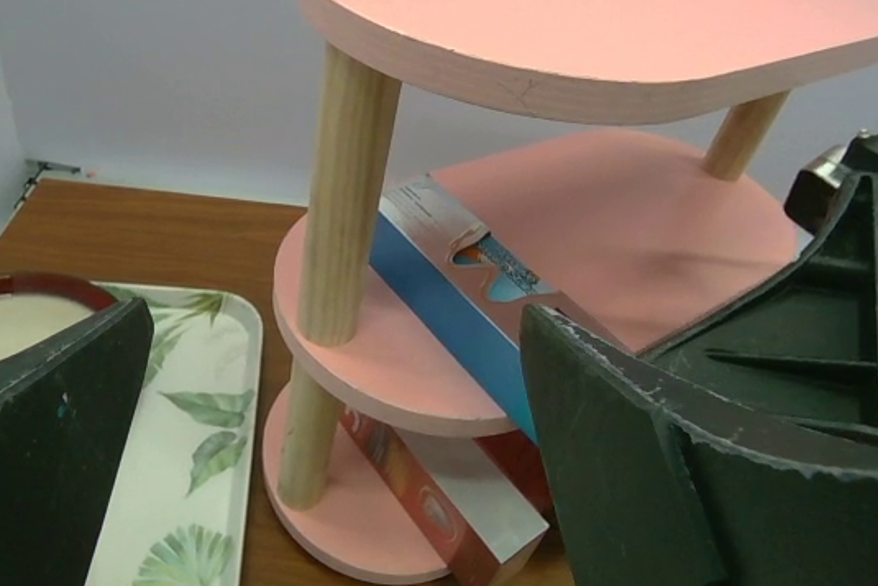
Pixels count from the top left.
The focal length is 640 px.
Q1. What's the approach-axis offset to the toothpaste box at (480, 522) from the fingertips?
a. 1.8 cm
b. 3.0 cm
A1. b

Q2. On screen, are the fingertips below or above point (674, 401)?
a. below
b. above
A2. b

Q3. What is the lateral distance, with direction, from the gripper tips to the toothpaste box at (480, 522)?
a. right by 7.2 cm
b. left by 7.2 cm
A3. a

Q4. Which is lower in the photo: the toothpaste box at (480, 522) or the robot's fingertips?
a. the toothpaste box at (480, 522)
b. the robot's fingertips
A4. a

